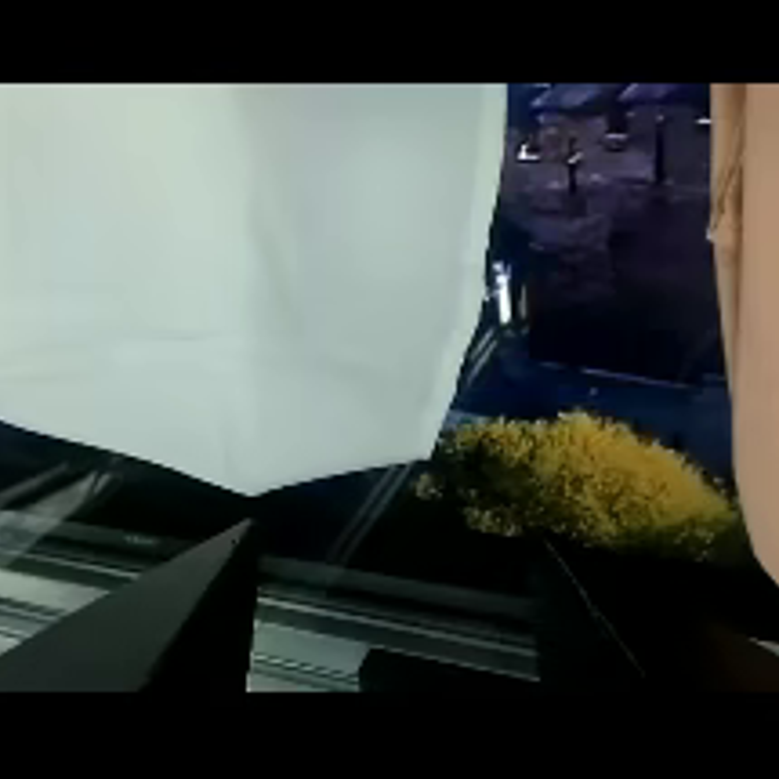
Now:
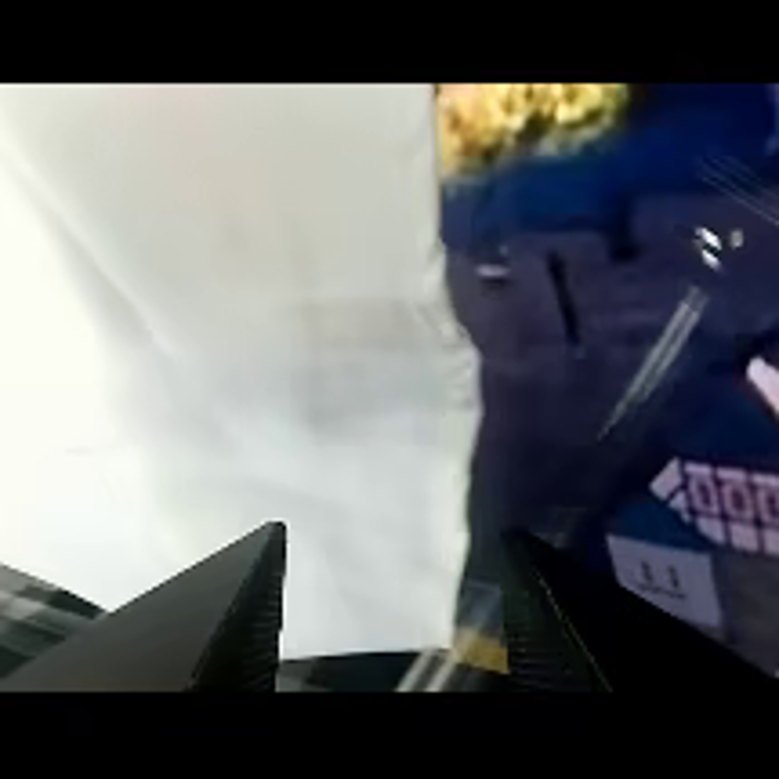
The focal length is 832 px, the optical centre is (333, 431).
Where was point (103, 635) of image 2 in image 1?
on the gripper
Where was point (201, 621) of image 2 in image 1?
on the gripper
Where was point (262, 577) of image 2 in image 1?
on the gripper
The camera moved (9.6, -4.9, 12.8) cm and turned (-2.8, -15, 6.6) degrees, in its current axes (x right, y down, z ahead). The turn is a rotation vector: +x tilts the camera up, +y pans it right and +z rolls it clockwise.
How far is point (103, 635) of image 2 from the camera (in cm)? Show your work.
Match in image 1: it moves with the camera, so can't triangulate
Depth by eye ≈ 11.6 cm
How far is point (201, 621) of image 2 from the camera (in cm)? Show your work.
Match in image 1: it moves with the camera, so can't triangulate
Depth by eye ≈ 12.4 cm
